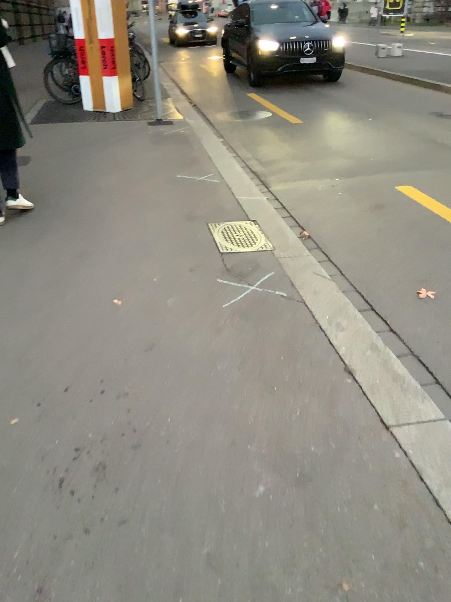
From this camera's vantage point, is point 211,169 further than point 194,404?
Yes

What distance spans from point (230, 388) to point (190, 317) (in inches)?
22.4

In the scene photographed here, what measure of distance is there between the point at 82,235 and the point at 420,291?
7.22 feet

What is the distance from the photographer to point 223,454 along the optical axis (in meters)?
1.72

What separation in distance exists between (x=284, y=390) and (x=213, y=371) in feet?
1.03

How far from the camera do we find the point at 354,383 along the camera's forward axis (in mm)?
2068

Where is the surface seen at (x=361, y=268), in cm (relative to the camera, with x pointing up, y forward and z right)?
(17, 318, 88)

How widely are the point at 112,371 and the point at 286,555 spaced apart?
105 centimetres

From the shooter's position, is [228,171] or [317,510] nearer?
[317,510]

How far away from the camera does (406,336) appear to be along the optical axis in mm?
2486

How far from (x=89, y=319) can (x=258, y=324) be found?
84cm

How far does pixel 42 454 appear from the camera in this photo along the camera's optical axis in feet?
5.63

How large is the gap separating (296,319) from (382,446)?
864 mm

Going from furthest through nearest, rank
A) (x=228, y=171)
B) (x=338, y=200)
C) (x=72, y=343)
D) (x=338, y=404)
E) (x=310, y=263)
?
(x=228, y=171)
(x=338, y=200)
(x=310, y=263)
(x=72, y=343)
(x=338, y=404)

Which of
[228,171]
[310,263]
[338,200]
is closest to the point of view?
[310,263]

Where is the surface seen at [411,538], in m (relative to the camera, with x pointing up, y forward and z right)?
(-0.71, 1.45, 0.54)

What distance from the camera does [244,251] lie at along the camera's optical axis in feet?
10.5

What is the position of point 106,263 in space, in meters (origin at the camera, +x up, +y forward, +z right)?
(0.19, 3.02, -0.72)

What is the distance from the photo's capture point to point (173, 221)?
365cm

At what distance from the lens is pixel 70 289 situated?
8.96 feet

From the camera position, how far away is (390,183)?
463 cm

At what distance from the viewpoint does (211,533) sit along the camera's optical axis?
1457 millimetres

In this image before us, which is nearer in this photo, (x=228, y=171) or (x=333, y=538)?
(x=333, y=538)
